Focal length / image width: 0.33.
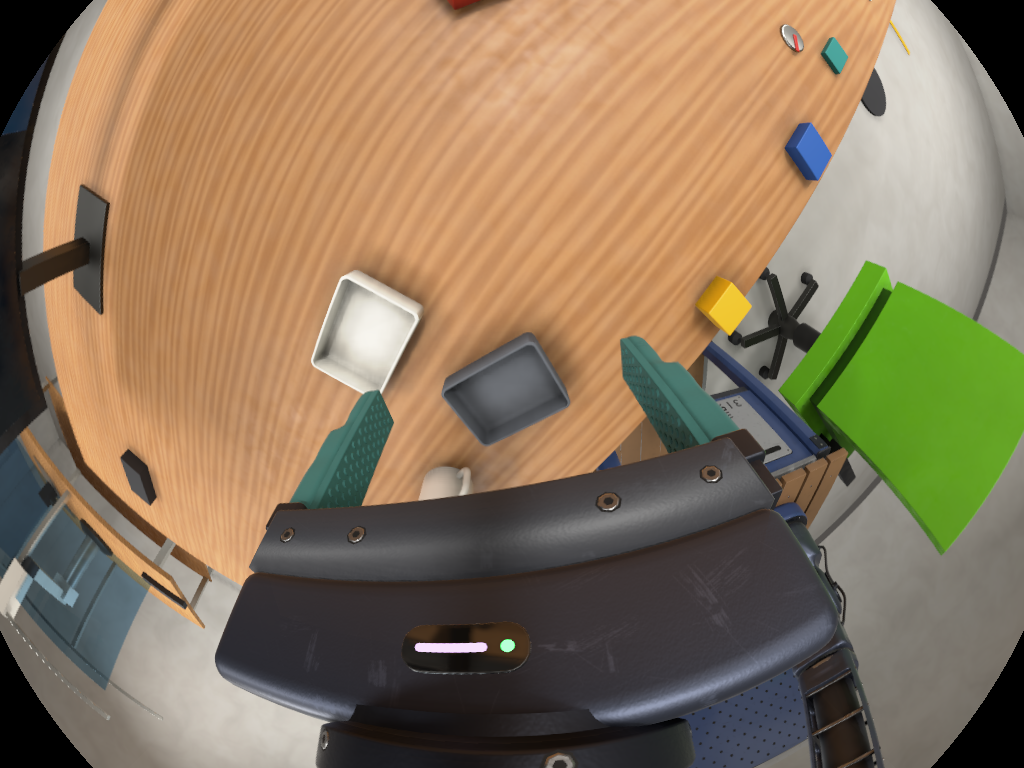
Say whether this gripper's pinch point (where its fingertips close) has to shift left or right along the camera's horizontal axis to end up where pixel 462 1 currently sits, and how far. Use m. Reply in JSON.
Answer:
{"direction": "left", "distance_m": 0.051}

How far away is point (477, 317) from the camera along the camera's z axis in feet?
1.398

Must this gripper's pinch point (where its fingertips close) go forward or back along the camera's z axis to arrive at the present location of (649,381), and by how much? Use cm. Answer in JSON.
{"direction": "back", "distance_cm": 3.9}

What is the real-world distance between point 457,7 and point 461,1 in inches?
0.47

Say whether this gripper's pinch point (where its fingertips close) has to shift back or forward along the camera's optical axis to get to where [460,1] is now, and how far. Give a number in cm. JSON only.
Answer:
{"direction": "forward", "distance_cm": 5.6}

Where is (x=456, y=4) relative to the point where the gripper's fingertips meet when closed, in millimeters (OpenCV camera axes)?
(-58, -433, 60)

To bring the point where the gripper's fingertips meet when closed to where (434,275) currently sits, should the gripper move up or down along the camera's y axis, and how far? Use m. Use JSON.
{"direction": "up", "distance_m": 0.132}

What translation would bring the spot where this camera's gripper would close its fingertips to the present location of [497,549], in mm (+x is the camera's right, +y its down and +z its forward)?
(3, 29, -99)

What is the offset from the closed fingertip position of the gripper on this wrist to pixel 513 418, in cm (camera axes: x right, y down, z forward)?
(0.8, 5.1, 34.3)

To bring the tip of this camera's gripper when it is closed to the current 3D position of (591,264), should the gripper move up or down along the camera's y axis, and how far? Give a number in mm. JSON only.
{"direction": "up", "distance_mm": 146}

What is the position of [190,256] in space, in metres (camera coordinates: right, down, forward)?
(-0.507, -0.201, 0.343)

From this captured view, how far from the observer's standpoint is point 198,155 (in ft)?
0.880

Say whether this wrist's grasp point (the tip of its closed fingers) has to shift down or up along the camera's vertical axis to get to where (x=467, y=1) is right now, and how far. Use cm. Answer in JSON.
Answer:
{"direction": "up", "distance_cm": 44.0}

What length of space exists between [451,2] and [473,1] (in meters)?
0.028

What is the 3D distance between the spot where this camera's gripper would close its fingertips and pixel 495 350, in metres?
0.290

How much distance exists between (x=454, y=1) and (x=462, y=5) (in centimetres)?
1.9

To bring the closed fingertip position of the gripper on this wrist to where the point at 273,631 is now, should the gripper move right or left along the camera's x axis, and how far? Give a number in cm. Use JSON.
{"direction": "left", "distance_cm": 3.8}

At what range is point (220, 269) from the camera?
36.2cm

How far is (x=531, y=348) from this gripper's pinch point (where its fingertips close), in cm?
29.9

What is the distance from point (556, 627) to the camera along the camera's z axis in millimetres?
39
